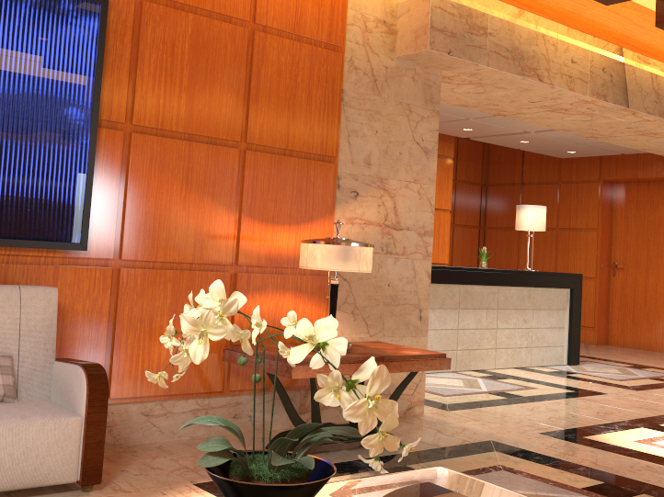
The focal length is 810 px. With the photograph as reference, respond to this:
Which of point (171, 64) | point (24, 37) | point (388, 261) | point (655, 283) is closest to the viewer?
point (24, 37)

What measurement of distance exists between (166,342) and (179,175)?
3088 mm

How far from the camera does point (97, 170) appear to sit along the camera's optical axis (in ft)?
15.4

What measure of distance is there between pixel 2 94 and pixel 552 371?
7162 millimetres

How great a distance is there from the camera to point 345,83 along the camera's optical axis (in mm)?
5861

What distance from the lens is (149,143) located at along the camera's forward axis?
4870 millimetres

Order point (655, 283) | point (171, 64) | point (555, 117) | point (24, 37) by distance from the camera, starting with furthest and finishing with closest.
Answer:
point (655, 283) > point (555, 117) > point (171, 64) > point (24, 37)

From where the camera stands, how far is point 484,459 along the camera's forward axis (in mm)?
5076

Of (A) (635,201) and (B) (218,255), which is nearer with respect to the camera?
(B) (218,255)

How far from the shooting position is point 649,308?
12.8 metres

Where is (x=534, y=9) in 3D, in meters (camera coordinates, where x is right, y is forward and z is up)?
(1.83, 7.18, 2.15)

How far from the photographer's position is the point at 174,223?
5.00m

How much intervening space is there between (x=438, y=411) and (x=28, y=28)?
4181 millimetres

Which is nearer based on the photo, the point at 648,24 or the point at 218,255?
the point at 218,255

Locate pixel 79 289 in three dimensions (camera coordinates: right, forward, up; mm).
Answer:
(-1421, 4645, -230)

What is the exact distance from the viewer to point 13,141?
4330 mm

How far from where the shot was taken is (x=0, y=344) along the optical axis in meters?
4.08

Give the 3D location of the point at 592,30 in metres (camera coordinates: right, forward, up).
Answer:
(2.54, 7.76, 2.12)

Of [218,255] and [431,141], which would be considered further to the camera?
[431,141]

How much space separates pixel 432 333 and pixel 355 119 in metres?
3.51

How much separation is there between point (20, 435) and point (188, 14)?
8.75 ft

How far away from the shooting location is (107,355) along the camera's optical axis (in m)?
4.79

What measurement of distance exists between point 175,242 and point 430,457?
2.03 meters
